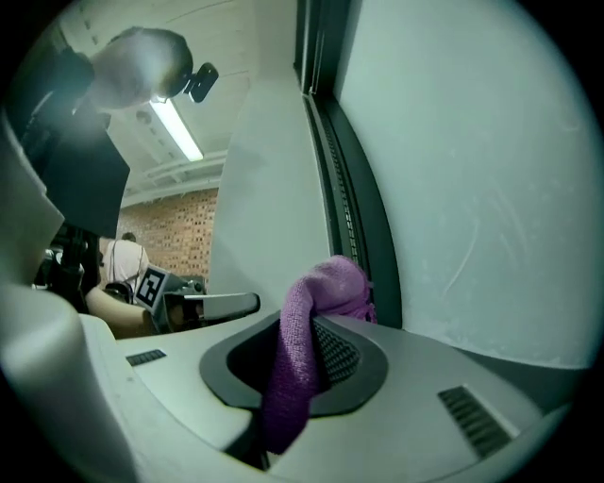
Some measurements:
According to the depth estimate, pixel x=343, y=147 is 28.3 centimeters from the camera.
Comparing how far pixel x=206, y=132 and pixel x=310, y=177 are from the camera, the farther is pixel x=206, y=132.
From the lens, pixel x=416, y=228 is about 17.6 centimeters away.
